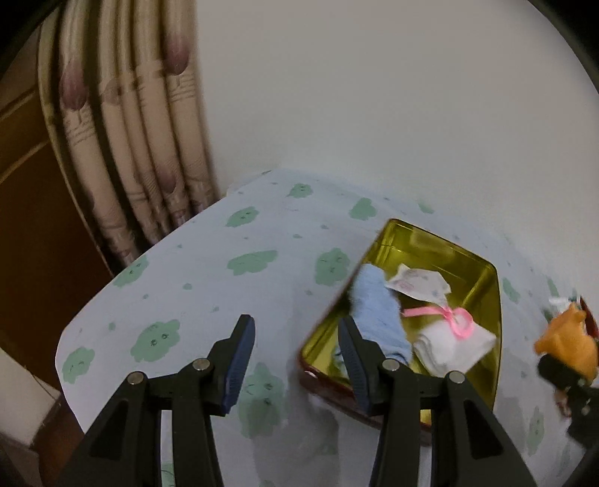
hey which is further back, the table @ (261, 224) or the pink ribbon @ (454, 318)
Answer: the table
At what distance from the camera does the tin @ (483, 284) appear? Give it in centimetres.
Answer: about 24 cm
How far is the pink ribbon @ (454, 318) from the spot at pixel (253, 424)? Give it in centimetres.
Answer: about 22 cm
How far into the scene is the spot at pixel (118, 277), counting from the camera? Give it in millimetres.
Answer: about 255 mm
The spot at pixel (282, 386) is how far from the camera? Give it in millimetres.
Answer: about 175 mm
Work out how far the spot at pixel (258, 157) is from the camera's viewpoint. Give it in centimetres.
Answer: about 56 cm
